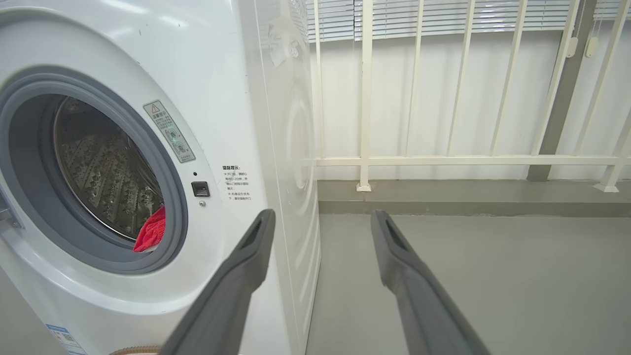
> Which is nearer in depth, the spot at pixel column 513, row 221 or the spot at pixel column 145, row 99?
the spot at pixel column 145, row 99
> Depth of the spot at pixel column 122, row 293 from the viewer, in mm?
approx. 461 mm
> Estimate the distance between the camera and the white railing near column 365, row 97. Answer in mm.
approx. 1089 mm
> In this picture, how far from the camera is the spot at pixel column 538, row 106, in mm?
approx. 1064 mm
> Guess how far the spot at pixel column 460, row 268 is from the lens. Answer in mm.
approx. 835 mm
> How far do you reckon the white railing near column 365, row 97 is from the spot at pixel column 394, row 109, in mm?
approx. 199 mm
